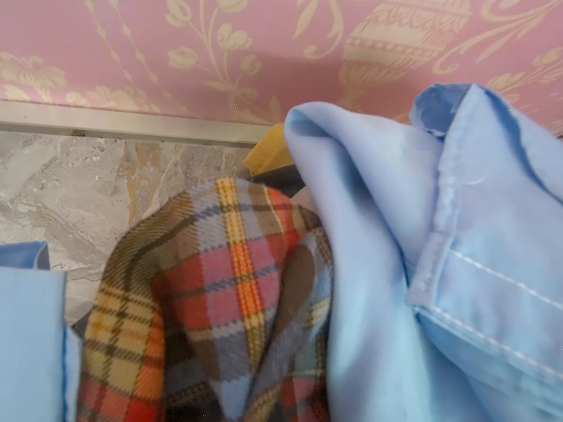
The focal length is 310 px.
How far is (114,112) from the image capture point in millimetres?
267

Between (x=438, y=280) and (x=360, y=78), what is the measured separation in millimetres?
225

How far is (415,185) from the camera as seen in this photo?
0.114 m

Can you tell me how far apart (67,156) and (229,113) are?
0.151m

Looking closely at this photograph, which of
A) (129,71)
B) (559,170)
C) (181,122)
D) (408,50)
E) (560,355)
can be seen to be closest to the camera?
(560,355)

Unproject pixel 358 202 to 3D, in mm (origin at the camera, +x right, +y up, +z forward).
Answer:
(26, 3, 112)

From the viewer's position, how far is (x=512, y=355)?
9.3cm

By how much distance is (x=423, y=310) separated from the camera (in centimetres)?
9.7

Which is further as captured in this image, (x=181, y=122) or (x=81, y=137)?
(x=181, y=122)

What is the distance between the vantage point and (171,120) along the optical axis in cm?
28.6

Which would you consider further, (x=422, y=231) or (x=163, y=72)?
(x=163, y=72)

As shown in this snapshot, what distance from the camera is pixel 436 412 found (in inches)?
3.79

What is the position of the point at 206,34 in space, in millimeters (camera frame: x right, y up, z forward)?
(-54, 117, 215)

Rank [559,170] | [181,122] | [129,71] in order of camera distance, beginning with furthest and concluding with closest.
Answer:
[181,122]
[129,71]
[559,170]

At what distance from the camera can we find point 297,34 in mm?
227

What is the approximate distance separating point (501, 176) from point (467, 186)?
0.024 m

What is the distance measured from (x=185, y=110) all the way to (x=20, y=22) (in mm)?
137

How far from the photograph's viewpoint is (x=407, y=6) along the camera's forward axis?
0.718 feet

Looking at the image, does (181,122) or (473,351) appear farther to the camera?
(181,122)

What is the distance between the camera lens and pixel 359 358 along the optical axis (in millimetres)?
91

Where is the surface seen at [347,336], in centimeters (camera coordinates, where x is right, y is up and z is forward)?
(1.8, -3.3, 9.1)

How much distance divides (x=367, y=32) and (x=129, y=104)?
209mm

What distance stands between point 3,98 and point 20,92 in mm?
13
